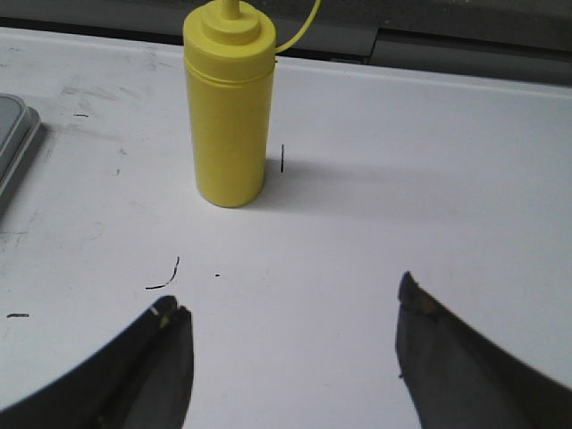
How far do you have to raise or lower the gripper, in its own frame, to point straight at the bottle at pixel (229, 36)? Move the gripper 7.2 cm up.
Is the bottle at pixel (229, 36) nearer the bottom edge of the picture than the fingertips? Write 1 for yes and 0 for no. 0.
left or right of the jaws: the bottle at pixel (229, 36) Confirmed: left.
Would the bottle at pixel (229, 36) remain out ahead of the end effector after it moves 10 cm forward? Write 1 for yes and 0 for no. 1
